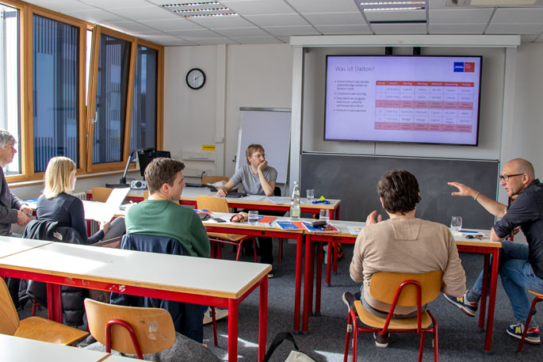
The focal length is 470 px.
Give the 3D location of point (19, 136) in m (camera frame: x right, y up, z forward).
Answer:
(-2.70, 0.48, 5.12)

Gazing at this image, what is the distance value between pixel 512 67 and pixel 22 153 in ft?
19.1

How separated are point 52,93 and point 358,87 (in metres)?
3.79

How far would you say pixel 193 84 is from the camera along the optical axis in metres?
7.40

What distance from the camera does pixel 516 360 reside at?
305cm

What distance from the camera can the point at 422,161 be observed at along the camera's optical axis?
613 centimetres

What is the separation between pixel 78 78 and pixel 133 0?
150cm

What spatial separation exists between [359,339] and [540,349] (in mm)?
1222

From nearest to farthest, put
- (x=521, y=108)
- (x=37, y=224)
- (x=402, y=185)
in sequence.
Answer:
(x=402, y=185), (x=37, y=224), (x=521, y=108)

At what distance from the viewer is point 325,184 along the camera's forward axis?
6420 mm

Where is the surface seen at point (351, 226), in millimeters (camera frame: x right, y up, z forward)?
(614, -346, 3630)

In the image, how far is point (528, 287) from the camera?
3.18 meters

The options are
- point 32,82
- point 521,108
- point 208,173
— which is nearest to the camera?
point 32,82

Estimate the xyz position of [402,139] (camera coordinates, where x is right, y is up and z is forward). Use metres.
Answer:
(1.74, 0.56, 6.29)

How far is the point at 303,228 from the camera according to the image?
3.47 metres

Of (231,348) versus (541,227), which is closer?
(231,348)

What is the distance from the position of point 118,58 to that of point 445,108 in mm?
4458

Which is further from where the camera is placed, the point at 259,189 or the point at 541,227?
the point at 259,189

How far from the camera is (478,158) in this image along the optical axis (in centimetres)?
631

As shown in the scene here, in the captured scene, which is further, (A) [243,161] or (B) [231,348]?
(A) [243,161]

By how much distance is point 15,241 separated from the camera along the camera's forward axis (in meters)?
2.96

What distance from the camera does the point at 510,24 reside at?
5.25 meters

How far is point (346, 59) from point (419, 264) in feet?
14.5
